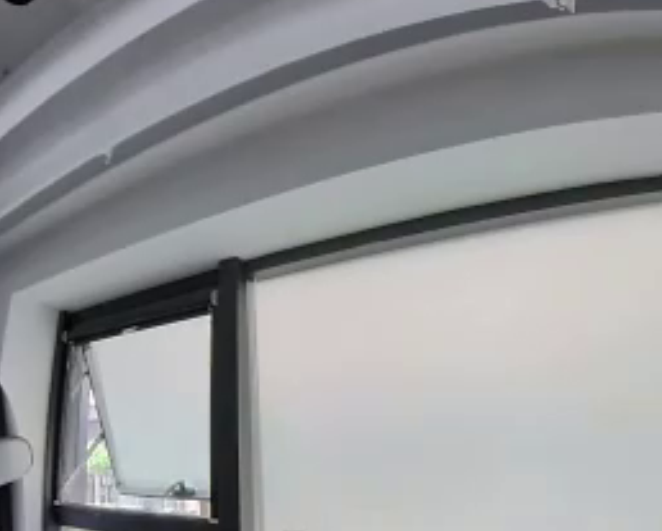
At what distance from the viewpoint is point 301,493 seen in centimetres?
98.8

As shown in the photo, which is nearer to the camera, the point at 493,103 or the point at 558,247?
the point at 493,103

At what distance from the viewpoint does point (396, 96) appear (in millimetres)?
1038

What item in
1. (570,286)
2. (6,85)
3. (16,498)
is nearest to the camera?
(16,498)

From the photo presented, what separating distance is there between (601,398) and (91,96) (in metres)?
1.563

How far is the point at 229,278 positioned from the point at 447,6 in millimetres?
964

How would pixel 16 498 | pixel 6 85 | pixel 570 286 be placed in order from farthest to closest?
pixel 570 286
pixel 6 85
pixel 16 498

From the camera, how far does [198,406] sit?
1330 millimetres

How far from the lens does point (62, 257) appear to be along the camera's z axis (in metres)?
1.228

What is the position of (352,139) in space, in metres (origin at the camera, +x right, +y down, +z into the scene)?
(0.060, -0.325, 1.016)

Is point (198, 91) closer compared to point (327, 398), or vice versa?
point (198, 91)

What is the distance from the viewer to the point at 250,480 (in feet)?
3.238

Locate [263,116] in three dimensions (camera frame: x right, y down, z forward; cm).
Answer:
(-18.3, -42.9, 109.4)

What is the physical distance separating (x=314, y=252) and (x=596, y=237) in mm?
855

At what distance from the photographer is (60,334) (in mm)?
1431

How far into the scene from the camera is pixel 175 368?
138.5cm

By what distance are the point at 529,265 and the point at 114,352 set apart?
5.284 feet

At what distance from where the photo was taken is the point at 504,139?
0.902m

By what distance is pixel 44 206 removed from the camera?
1223 millimetres

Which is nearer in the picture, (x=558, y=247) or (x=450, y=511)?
(x=450, y=511)

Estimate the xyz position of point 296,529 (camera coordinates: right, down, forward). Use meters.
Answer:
(-0.079, 0.753, 0.943)

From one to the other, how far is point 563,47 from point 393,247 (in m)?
0.736

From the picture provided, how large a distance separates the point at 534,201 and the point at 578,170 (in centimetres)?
15.1
